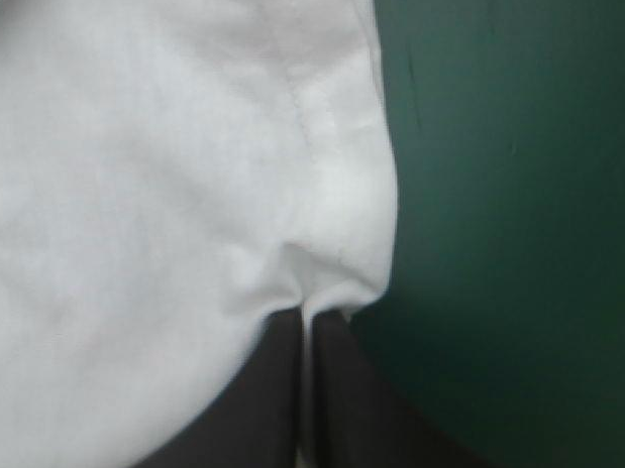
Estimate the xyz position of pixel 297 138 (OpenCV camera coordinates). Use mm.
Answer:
(-4, -22, 116)

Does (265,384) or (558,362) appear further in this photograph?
(558,362)

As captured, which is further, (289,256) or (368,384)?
(289,256)

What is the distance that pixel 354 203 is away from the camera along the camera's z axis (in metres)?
0.116

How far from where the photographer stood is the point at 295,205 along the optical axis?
0.381 feet

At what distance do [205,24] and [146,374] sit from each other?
3.14 inches

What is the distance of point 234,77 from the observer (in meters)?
0.113

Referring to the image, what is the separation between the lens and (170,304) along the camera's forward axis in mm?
116

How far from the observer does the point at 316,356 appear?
101 millimetres

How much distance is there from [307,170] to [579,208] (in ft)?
0.206

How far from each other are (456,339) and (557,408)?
0.097 ft

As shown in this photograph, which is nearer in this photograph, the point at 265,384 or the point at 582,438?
the point at 265,384

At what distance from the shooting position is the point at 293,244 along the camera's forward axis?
11.6 cm

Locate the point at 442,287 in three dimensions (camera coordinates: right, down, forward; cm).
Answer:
(3.1, 1.3, 11.9)

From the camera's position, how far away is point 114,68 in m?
0.109

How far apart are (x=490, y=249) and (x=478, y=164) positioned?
2.0 cm

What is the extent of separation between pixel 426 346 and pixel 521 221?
3.7 cm

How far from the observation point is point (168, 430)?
0.381 ft

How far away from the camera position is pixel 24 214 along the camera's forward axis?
110 millimetres

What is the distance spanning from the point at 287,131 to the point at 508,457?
0.094 metres

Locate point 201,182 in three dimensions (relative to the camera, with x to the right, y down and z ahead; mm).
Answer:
(-25, -12, 114)
